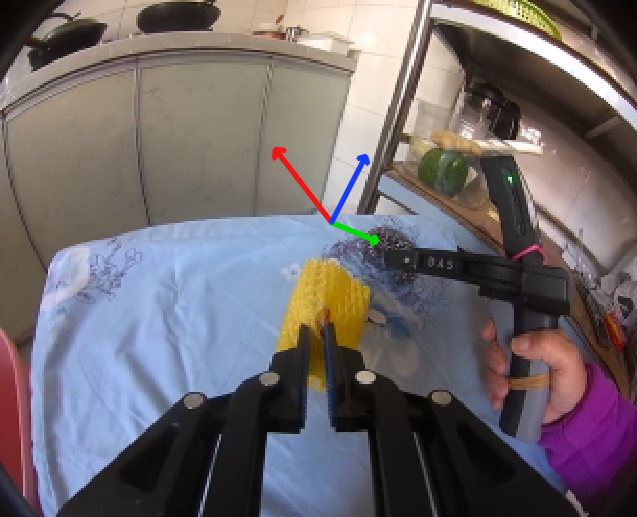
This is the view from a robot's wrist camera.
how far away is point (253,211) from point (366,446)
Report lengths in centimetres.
About 88.7 cm, straight-line.
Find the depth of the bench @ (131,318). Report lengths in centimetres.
Depth: 16.0 cm.
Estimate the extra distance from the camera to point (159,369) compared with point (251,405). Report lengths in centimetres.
Just about 7.8 cm.
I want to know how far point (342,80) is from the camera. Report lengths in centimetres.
Roughly 74.1 cm.
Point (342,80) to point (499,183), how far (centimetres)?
About 91.1 cm, straight-line.
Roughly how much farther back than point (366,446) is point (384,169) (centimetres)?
Looks like 30.9 cm.
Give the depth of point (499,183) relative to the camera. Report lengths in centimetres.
Looks like 13.0 cm.
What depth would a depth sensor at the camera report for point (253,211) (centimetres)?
Maybe 90.3 cm.
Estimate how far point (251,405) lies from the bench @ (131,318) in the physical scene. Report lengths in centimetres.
Estimated: 16.7 cm.
